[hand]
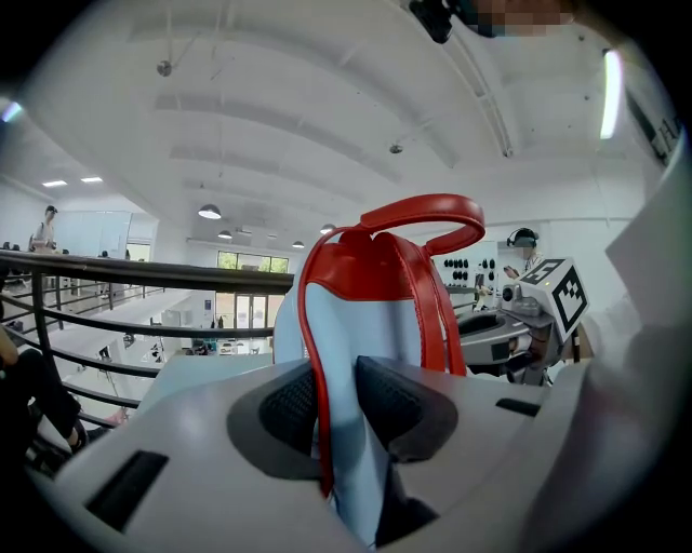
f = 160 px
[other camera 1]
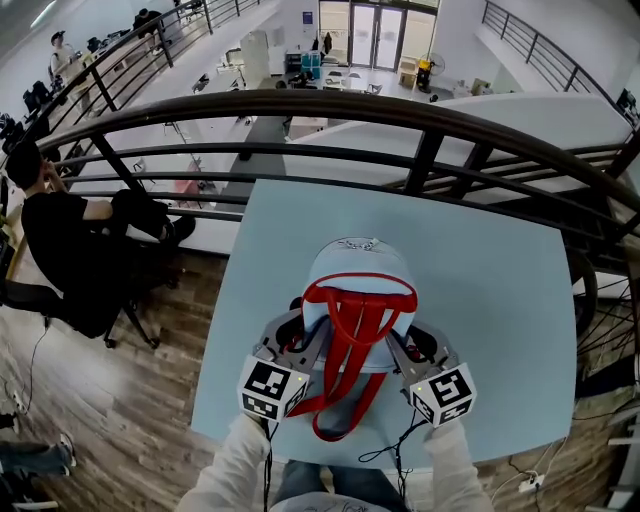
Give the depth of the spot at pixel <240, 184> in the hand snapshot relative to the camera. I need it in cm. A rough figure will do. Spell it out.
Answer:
four hundred forty-two centimetres
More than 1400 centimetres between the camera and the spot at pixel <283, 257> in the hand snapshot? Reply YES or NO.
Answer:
NO
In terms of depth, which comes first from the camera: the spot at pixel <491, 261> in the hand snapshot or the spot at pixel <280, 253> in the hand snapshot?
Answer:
the spot at pixel <491, 261> in the hand snapshot
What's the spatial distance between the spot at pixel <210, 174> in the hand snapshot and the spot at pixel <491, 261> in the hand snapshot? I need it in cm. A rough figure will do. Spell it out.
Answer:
nine hundred three centimetres
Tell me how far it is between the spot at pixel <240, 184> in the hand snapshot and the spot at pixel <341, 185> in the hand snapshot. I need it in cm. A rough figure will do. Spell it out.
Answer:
three hundred thirty-five centimetres
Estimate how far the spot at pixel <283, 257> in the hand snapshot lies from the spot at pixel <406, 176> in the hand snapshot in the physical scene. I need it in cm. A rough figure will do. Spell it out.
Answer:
seven hundred twenty-two centimetres
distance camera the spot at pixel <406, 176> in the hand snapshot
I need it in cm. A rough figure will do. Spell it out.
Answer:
four hundred thirteen centimetres
